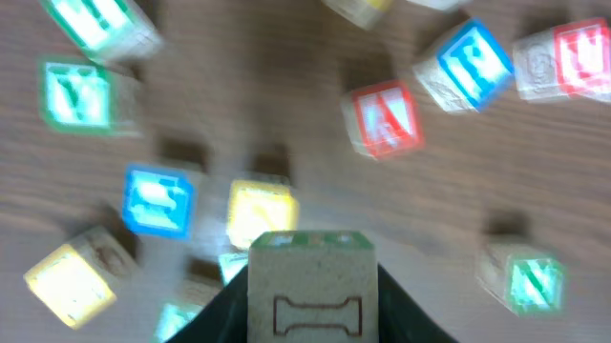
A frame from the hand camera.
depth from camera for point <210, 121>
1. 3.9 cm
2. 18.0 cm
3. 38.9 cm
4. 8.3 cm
2. 18.0 cm
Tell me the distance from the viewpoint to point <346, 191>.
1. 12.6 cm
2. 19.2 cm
2. 19.2 cm
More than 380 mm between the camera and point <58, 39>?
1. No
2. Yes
1. No
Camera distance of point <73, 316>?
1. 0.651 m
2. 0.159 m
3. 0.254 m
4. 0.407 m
2. 0.159 m
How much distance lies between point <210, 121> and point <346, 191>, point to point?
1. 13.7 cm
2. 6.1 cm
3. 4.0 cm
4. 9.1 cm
4. 9.1 cm
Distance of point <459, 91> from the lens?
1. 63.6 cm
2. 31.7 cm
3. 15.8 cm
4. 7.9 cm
3. 15.8 cm
